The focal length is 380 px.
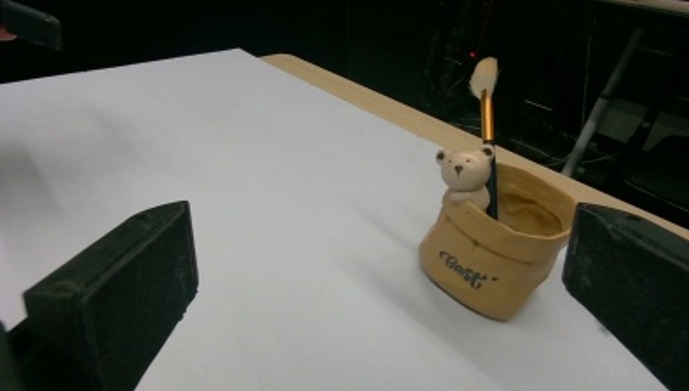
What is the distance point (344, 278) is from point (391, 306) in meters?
0.038

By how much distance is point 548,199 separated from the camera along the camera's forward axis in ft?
0.798

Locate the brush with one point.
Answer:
(485,112)

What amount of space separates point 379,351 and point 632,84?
4.843 ft

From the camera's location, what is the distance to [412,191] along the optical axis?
35.9 centimetres

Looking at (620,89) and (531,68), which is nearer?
(620,89)

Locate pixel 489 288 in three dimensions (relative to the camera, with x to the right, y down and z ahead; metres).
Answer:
(0.088, 0.057, 0.230)

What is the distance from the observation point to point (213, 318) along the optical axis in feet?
0.770

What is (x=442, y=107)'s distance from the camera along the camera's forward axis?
1.884 metres

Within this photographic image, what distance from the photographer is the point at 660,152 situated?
3.069ft

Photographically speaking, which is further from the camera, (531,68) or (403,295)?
(531,68)

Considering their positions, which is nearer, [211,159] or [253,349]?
[253,349]

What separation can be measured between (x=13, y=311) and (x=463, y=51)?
6.345 feet

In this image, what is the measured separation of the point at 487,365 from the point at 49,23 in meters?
0.401

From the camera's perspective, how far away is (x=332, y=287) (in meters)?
0.261

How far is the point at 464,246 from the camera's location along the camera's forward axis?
228mm

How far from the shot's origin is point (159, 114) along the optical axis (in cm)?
44.6

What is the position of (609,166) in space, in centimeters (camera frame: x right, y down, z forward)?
(107.3, -11.6, 151.6)

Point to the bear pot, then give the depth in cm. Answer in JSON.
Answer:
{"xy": [494, 252], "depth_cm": 21.6}
